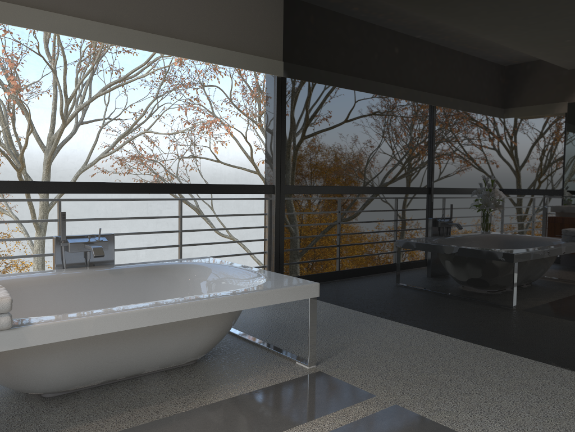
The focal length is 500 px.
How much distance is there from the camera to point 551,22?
302cm

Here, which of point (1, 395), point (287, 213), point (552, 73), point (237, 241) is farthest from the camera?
point (237, 241)

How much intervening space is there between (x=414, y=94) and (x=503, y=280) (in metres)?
1.52

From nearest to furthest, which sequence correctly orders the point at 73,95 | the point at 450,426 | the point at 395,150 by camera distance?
1. the point at 450,426
2. the point at 395,150
3. the point at 73,95

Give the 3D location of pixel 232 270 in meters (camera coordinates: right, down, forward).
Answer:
(-0.38, 0.41, 3.45)

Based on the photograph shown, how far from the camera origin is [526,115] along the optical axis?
315cm

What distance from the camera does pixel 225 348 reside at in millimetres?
3285

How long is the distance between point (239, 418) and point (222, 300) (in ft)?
1.87

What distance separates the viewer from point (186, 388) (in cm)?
263

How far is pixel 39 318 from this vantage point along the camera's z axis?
210cm

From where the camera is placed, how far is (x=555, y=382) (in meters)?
2.79

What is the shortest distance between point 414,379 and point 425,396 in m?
0.23

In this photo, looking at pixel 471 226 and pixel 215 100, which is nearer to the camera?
pixel 471 226

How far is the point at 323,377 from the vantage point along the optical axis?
2.82 meters

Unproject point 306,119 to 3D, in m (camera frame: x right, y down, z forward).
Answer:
(0.19, -0.88, 4.80)

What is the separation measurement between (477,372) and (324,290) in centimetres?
190

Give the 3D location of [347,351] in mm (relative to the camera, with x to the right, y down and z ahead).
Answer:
(396, 919, 3266)

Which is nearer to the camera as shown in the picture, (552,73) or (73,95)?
(552,73)

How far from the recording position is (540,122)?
309 cm

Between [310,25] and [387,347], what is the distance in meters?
3.05

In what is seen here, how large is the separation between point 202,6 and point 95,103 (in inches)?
76.0

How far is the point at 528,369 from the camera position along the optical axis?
117 inches

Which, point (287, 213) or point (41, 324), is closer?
point (41, 324)
